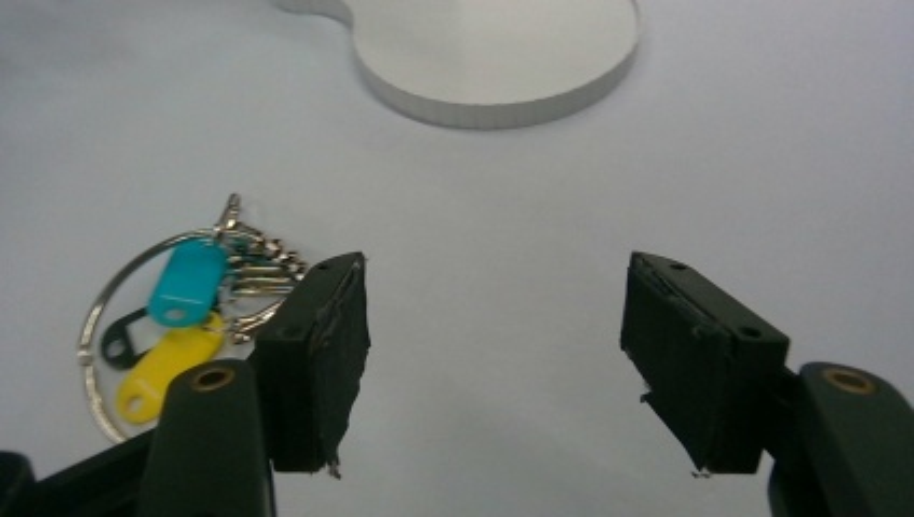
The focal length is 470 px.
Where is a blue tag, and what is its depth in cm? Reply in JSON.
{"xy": [186, 291], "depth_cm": 18.3}
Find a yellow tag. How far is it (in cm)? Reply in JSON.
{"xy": [188, 345], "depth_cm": 17.9}
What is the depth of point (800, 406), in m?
0.06
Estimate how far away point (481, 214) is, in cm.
21.3
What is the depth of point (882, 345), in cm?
16.7
